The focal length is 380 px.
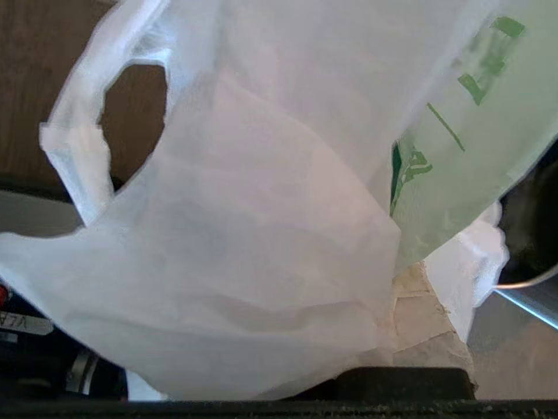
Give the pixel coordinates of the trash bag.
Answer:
(243, 233)

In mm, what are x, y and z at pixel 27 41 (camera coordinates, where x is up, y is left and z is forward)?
(278, 412, 654)

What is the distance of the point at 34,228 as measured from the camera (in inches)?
16.93

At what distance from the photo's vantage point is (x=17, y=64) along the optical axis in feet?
2.162

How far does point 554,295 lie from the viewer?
0.449m

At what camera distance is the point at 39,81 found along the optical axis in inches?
25.97

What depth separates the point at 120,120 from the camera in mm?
657

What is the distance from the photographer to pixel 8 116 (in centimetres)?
67.0

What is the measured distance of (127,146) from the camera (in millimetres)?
661

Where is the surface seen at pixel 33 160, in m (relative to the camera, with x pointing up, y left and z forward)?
(0.084, 0.418, 0.677)

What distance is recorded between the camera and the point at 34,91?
0.662 metres
